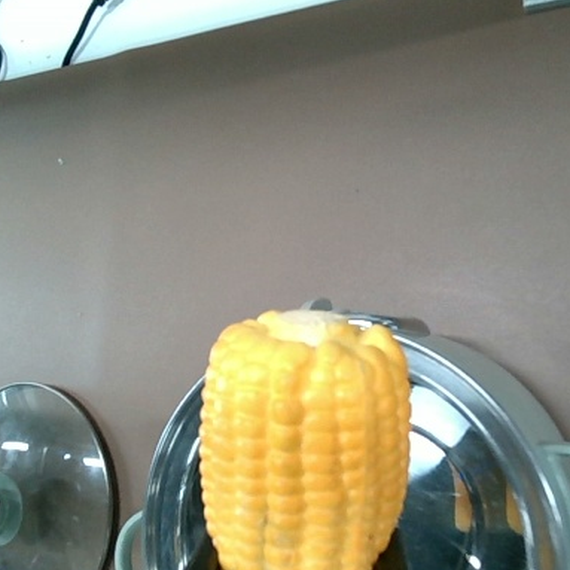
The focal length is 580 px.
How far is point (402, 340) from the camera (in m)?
0.301
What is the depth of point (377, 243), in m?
0.442
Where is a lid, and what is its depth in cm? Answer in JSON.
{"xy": [31, 451], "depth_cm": 57.0}
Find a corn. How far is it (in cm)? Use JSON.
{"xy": [305, 393], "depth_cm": 11.5}
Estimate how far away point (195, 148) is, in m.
0.519
